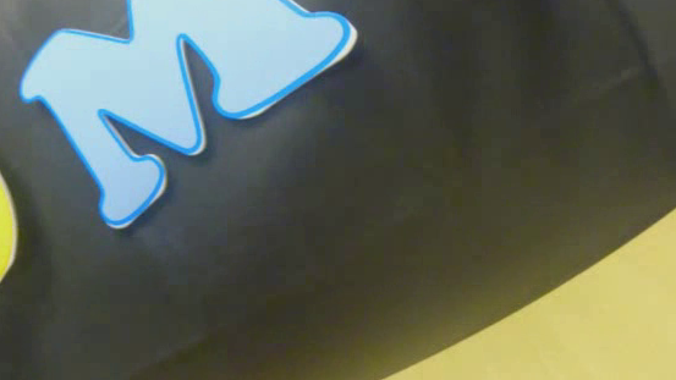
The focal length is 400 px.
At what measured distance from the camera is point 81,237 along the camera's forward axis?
0.406m

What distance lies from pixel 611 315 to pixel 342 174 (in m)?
0.315

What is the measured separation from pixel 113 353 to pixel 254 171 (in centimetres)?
35.5

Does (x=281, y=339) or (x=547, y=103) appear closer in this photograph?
(x=547, y=103)

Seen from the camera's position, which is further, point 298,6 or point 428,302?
point 428,302

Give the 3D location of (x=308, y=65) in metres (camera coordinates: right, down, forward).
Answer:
(-0.024, -0.130, 0.340)

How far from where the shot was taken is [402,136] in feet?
1.185

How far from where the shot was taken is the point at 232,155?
0.370 metres

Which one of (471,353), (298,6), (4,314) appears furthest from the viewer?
(4,314)

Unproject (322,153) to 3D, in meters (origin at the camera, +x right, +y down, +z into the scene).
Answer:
(-0.014, -0.040, 0.366)

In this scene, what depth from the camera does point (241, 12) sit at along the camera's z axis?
1.096ft

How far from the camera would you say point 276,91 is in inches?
13.75

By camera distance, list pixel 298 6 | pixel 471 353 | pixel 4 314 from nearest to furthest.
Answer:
pixel 298 6 < pixel 471 353 < pixel 4 314

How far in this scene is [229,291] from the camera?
15.65 inches

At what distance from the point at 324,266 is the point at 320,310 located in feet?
0.192

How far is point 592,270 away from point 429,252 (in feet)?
0.693

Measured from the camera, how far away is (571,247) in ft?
1.254

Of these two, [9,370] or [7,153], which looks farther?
[9,370]

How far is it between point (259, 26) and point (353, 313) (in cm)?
34.4

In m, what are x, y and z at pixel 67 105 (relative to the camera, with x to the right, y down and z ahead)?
(-0.311, -0.139, 0.380)

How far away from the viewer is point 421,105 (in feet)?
1.167

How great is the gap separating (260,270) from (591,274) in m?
0.379

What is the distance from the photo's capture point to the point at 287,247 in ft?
1.262
